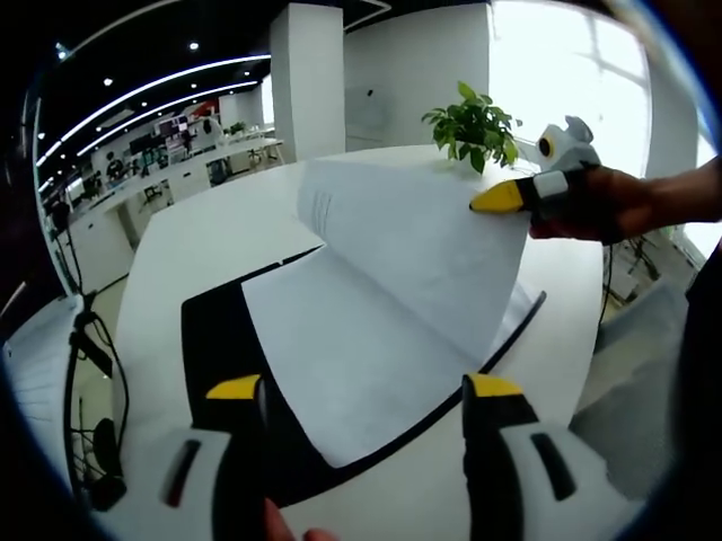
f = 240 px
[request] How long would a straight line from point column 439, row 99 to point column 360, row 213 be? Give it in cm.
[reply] Approximately 273.7 centimetres
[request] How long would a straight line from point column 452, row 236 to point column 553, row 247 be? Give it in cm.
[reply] Approximately 38.8 centimetres
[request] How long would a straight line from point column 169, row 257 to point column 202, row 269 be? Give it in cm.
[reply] Approximately 14.9 centimetres
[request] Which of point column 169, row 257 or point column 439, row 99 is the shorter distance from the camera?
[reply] Point column 169, row 257
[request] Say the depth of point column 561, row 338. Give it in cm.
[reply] Approximately 23.1 centimetres
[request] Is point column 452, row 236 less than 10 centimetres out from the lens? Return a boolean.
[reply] False
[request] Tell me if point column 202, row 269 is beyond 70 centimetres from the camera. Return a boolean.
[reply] False
